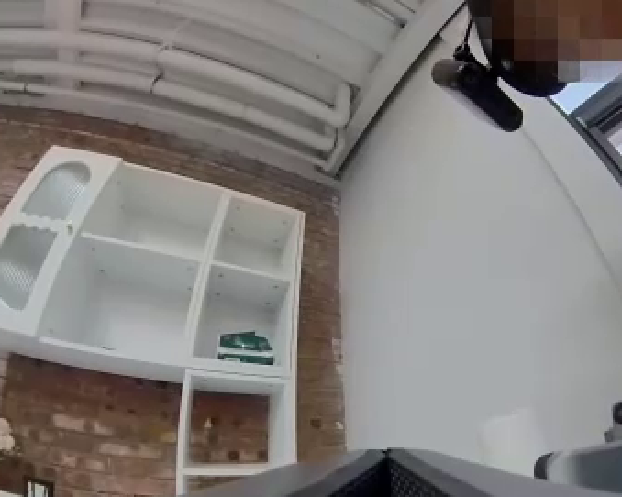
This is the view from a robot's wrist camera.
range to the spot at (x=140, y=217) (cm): 118.0
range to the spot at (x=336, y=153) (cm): 164.6
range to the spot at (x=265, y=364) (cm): 79.0
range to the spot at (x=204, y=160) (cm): 161.7
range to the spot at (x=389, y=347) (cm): 89.2
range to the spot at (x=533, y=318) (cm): 44.8
